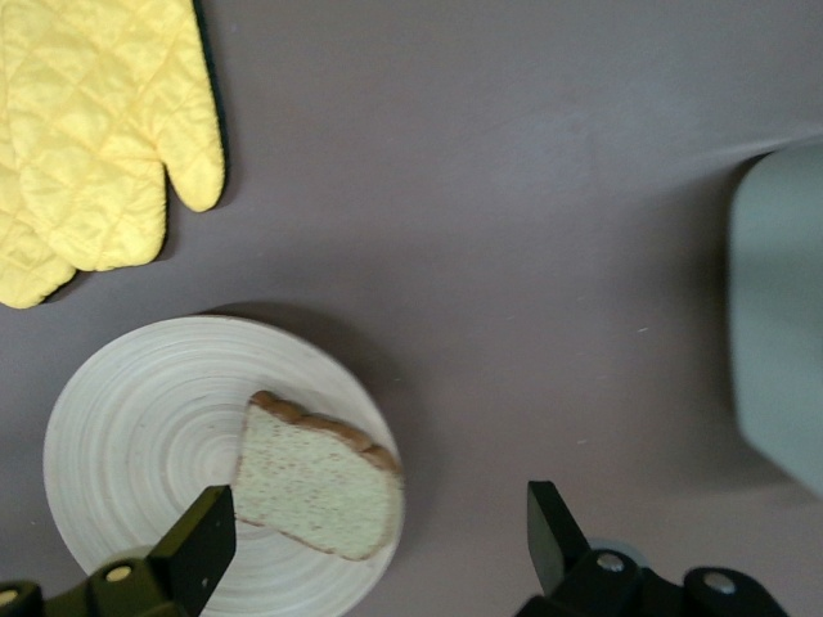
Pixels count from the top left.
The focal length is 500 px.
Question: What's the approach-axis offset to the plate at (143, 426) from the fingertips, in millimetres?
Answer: 255 mm

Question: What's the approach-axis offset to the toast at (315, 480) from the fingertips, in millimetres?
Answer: 228 mm

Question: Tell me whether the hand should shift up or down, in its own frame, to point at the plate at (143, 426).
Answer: down

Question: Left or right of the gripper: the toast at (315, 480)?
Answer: left

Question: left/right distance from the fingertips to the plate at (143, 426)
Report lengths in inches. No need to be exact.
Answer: left 9 in

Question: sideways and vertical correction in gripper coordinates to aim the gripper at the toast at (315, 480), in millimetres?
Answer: left 67 mm and down 105 mm

